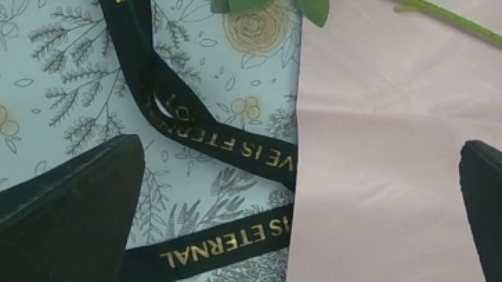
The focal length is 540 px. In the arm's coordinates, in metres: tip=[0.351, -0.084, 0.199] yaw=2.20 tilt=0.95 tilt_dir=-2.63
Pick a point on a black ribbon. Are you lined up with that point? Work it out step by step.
Black ribbon: pixel (169, 104)
Where the gripper would land if it went straight down: (258, 135)
Gap right in the image ≈ -0.050 m
Gap up in the image ≈ 0.018 m
Image right, in the arm's axes = (cos(yaw), sin(yaw)) = (cos(2.20), sin(2.20)) = (-0.589, 0.808)
Image up, in the arm's axes = (-sin(yaw), cos(yaw)) = (-0.808, -0.589)
Move = gap right × image right + gap up × image up = -0.050 × (-0.589, 0.808) + 0.018 × (-0.808, -0.589) = (0.015, -0.051) m
Target = tip + move = (0.351, -0.084) + (0.015, -0.051) = (0.366, -0.135) m
Length of the move = √(0.015² + (-0.051)²) = 0.053 m
Lined up (within 0.02 m)? 0.053 ≥ 0.02, so no
